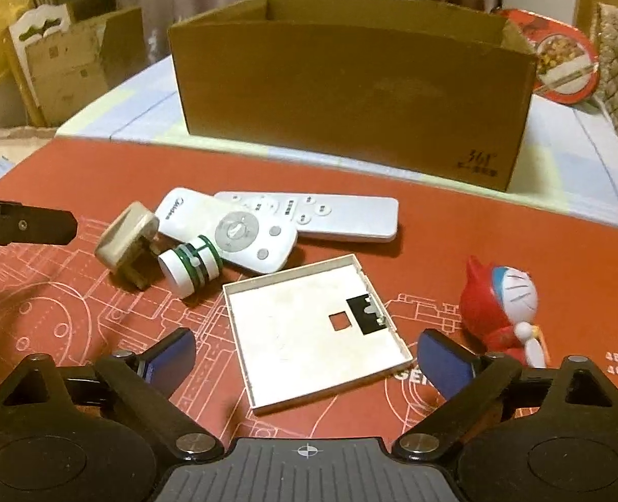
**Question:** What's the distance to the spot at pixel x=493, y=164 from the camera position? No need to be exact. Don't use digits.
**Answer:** twenty-nine centimetres

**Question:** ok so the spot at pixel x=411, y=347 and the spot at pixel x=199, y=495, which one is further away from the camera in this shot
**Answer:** the spot at pixel x=411, y=347

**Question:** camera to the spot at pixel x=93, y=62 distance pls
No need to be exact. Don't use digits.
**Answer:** ninety-seven centimetres

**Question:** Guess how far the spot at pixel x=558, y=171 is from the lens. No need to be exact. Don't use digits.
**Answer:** thirty-four centimetres

